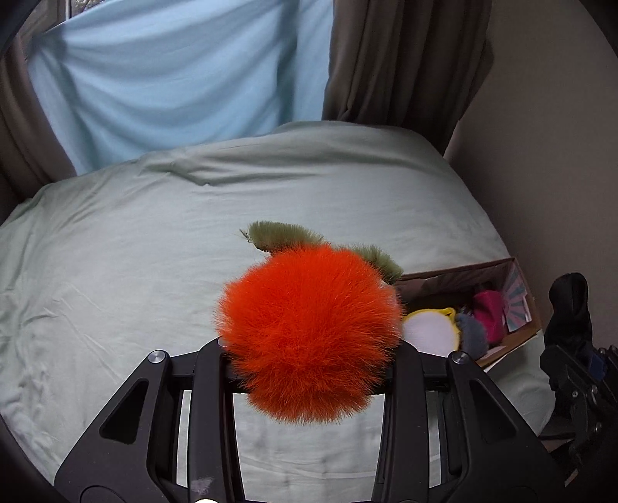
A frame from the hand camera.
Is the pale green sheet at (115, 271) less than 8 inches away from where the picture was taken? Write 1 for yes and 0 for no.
0
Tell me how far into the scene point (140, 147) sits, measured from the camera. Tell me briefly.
About 27.8 inches from the camera.
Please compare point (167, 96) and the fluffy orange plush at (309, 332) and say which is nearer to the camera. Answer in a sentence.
I'd say the fluffy orange plush at (309, 332).
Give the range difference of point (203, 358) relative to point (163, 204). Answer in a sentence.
That's about -19.3 inches.
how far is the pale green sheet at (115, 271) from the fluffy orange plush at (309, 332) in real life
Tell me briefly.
22.9 inches
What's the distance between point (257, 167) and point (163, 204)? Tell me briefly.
About 11.0 inches apart.
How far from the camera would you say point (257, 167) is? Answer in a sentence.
Point (257, 167) sits about 24.0 inches away.
